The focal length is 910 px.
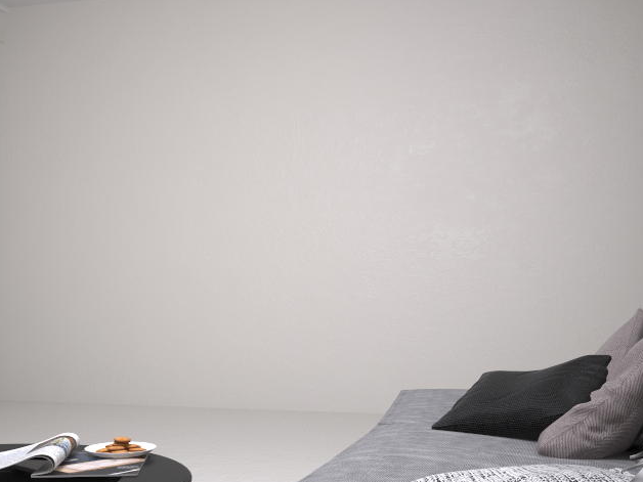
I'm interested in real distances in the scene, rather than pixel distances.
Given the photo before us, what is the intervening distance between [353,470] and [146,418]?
14.8 ft

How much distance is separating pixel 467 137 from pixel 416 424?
4092mm

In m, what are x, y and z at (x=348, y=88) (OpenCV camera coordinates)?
(0.20, -1.12, 6.67)

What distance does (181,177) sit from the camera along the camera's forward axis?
6.98m

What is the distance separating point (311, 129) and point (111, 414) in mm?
2513

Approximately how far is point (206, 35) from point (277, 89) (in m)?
0.74

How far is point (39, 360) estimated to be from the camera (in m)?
7.22

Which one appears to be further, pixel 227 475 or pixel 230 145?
pixel 230 145

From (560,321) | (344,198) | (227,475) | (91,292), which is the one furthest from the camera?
(91,292)

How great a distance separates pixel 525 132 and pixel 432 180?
724 millimetres

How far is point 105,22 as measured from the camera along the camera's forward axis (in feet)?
23.8

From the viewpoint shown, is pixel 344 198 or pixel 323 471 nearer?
pixel 323 471

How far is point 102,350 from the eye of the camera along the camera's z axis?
7075 millimetres

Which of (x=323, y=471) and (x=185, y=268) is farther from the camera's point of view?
(x=185, y=268)

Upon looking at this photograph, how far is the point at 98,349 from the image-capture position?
279 inches

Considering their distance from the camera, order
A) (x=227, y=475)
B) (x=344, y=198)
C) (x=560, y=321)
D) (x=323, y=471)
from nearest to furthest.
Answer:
1. (x=323, y=471)
2. (x=227, y=475)
3. (x=560, y=321)
4. (x=344, y=198)

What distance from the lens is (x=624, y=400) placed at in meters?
2.08

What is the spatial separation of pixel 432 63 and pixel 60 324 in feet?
11.5

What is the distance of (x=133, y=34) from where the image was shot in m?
7.17

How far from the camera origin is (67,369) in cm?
715

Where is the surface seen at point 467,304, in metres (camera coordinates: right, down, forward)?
(1.02, 0.44, 6.34)

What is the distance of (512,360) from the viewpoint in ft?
20.5

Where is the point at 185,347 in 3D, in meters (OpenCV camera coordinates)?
(-1.03, 0.81, 6.89)
